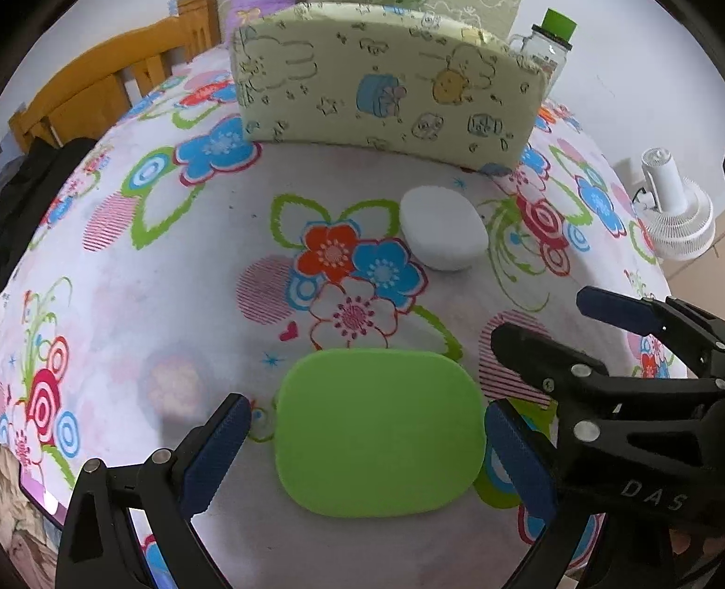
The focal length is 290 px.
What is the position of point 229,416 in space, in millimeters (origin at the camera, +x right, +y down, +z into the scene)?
(-48, 43, 89)

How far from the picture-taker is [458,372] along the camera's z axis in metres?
0.12

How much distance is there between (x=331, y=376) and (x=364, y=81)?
16.5cm

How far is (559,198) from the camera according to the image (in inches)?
8.09

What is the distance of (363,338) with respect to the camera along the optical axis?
131 mm

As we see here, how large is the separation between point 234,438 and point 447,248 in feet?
0.42

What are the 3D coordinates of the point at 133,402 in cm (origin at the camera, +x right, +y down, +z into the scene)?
(-11.6, 5.2, 10.2)

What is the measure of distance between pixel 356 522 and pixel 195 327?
11.8 cm

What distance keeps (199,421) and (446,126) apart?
0.717 feet

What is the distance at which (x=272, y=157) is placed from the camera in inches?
7.09

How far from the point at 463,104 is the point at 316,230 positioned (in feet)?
0.40

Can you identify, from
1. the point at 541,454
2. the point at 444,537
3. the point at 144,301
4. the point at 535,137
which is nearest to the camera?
the point at 541,454

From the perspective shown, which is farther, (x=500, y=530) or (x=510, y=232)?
(x=510, y=232)

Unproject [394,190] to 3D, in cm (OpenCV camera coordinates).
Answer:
(2.0, -6.7, 17.5)

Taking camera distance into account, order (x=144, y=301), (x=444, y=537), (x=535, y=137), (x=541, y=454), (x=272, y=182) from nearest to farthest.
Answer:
(x=541, y=454)
(x=444, y=537)
(x=144, y=301)
(x=272, y=182)
(x=535, y=137)

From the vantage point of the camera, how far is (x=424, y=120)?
159 mm

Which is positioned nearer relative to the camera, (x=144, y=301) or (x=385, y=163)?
(x=144, y=301)

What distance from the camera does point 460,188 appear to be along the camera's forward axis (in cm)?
18.5

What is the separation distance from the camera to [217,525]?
0.08 m

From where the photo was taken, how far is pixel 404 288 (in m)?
0.14

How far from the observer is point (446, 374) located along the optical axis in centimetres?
12.1

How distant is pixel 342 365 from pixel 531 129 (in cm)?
19.2

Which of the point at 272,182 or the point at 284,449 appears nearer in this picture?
the point at 284,449
